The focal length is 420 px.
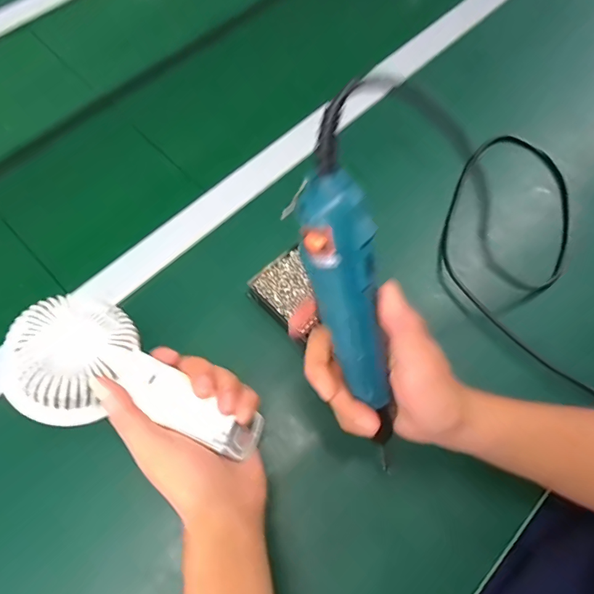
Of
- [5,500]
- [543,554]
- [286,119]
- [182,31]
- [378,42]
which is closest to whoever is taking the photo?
[543,554]

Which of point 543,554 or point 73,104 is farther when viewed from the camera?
point 73,104

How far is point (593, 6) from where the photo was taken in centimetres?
67.4

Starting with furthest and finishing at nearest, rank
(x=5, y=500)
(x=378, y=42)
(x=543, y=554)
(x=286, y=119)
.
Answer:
(x=378, y=42), (x=286, y=119), (x=5, y=500), (x=543, y=554)

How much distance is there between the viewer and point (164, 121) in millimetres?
996

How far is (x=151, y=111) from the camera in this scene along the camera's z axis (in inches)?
38.62

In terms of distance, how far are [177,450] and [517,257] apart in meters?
0.384

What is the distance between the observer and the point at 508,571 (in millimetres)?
428

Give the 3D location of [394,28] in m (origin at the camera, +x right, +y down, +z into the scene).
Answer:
(0.304, -0.839, 1.308)

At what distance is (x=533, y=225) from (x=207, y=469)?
1.382 ft

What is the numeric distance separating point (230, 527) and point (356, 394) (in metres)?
0.116

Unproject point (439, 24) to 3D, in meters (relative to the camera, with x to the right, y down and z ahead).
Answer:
(0.431, -0.822, 1.272)

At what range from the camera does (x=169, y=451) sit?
0.870 ft

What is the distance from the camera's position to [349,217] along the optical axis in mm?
219

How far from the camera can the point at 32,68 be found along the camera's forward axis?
897 millimetres

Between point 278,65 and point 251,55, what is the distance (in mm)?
94

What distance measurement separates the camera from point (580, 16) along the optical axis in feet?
2.307

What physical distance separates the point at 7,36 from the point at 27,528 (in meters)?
0.979

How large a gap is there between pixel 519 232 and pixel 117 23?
2.926 ft

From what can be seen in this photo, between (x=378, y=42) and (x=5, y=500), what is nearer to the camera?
(x=5, y=500)

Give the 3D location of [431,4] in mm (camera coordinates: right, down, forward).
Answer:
(394, -859, 1232)

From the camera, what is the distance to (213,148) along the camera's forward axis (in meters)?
1.038

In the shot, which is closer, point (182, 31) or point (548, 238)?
point (548, 238)
